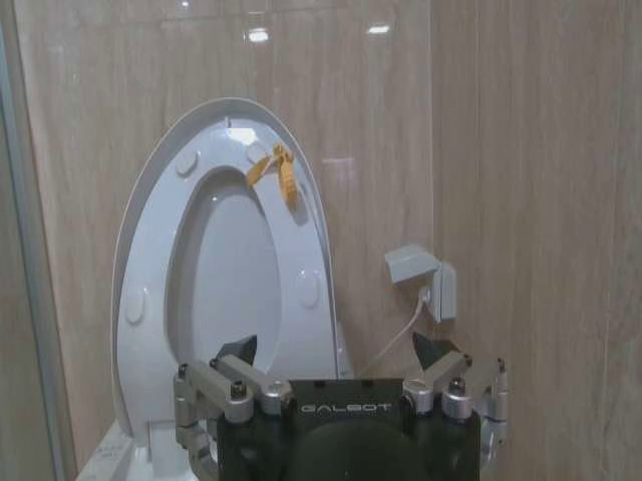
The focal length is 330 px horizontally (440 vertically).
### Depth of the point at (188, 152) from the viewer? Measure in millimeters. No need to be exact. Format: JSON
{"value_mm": 597}

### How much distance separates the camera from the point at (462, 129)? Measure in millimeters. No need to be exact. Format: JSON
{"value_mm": 710}

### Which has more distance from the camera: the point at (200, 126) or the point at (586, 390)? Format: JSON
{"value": "point at (200, 126)"}

